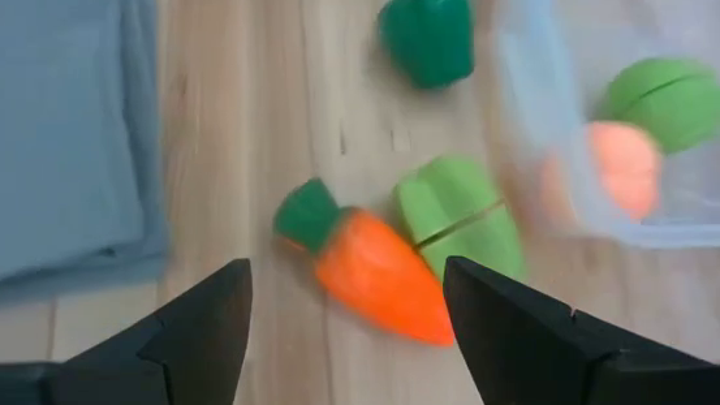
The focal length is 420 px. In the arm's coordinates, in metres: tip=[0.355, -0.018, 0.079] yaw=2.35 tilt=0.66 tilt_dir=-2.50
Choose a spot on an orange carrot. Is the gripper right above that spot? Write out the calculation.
Orange carrot: at (375, 272)
Spot straight below the gripper: (310, 296)
Gap right in the picture ≈ 0.023 m
Gap up in the picture ≈ 0.008 m
Picture right, in the arm's axes = (cos(yaw), sin(yaw)) = (cos(2.35), sin(2.35)) = (-0.703, 0.711)
Picture up, in the arm's axes = (-sin(yaw), cos(yaw)) = (-0.711, -0.703)
Move = gap right × picture right + gap up × picture up = 0.023 × (-0.703, 0.711) + 0.008 × (-0.711, -0.703) = (-0.022, 0.011) m
Goal = tip + move = (0.355, -0.018) + (-0.022, 0.011) = (0.333, -0.007) m
Distance to move = √((-0.022)² + 0.011²) = 0.025 m
Lined up (within 0.02 m)? 0.025 ≥ 0.02, so no
